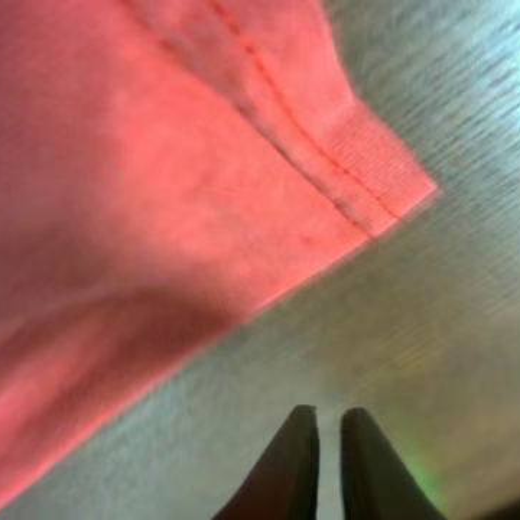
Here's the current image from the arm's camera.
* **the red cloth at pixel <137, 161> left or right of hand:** left
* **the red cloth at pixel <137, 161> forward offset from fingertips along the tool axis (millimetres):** 12
